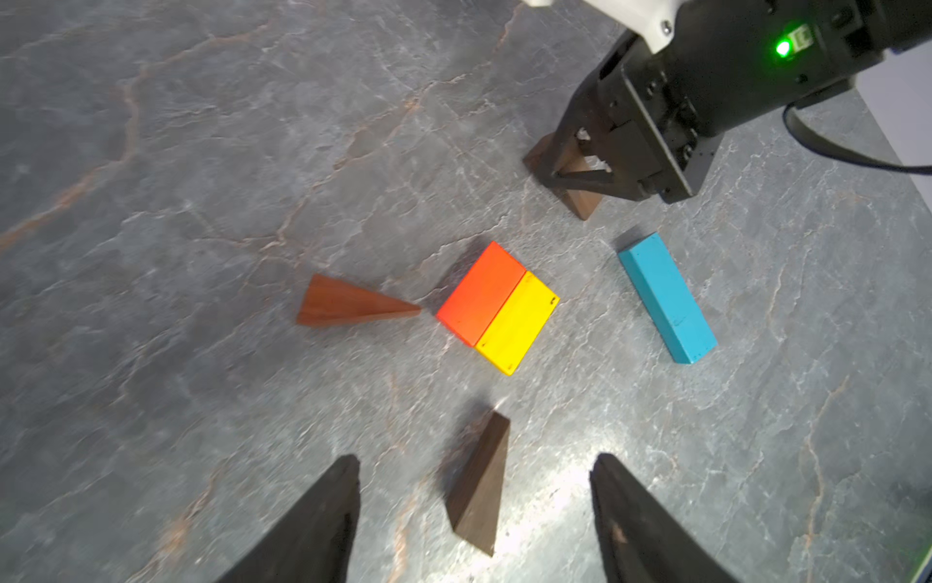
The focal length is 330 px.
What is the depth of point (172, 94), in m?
0.20
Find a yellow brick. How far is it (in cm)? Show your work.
Pixel: (506, 341)
Endpoints: (492, 362), (545, 285)
Span in pixels = √((545 − 492)² + (362 − 285)²) = 93 px
Physical span ≈ 5.8 cm
Depth = focal length × physical span / span in pixels = 330 × 5.8 / 93 = 20.6 cm
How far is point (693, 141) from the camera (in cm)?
16.0
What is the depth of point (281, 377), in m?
0.19
